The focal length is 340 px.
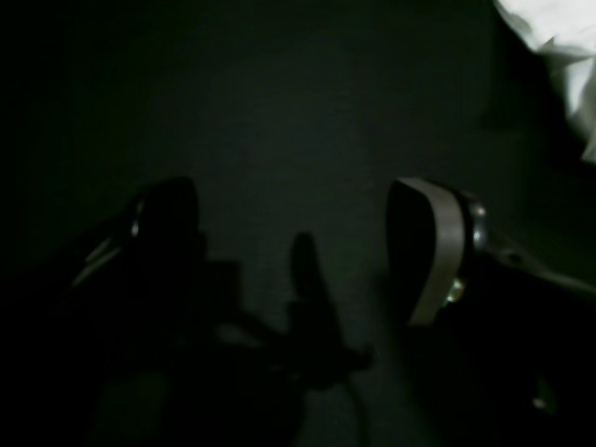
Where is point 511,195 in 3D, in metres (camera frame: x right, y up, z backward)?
(0.169, 0.022, -0.265)

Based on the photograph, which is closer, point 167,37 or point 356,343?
point 356,343

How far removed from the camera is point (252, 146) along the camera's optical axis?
276 mm

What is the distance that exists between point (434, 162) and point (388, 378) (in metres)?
0.167

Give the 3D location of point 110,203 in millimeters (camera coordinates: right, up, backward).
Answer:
(-144, 15, -260)

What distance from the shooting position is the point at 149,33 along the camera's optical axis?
31.5cm

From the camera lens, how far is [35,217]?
25.7 cm

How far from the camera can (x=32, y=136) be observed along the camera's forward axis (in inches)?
11.04

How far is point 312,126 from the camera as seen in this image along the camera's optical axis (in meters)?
0.281

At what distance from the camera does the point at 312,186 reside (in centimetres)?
26.4

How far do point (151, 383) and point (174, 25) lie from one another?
308 mm

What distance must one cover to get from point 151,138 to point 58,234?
102 millimetres

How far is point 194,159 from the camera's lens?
10.74 inches

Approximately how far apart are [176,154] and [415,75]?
0.709 ft

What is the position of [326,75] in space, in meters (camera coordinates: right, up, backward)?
(0.026, 0.130, -0.297)

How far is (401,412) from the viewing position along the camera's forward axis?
0.218m

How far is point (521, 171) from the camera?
0.270 meters

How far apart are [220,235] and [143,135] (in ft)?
0.365

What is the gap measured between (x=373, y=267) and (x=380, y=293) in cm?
1.9

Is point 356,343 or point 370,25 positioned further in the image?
point 370,25
